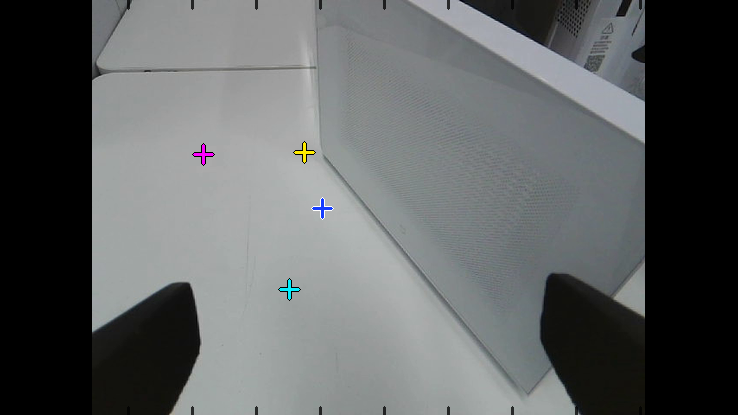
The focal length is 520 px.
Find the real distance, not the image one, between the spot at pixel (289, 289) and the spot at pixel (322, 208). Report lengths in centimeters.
7 cm

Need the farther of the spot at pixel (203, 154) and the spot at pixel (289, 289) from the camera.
The spot at pixel (203, 154)

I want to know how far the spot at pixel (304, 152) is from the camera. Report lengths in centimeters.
40 cm

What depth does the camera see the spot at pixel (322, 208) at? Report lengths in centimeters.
35 cm

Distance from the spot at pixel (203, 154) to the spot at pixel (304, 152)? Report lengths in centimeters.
7 cm

